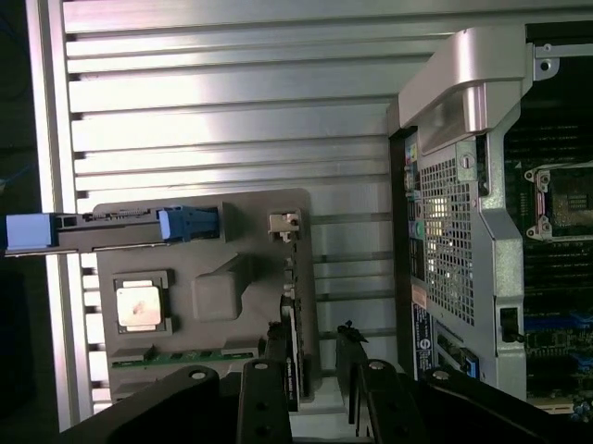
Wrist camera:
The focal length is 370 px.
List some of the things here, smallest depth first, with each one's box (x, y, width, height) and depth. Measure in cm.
- blue and black bracket: [0, 206, 221, 50]; 21.4 cm
- silver computer case: [388, 26, 146, 373]; 21.9 cm
- small metal connector: [269, 213, 31, 30]; 24.7 cm
- CPU processor: [113, 270, 60, 68]; 35.3 cm
- gray foam tray: [95, 189, 226, 205]; 36.7 cm

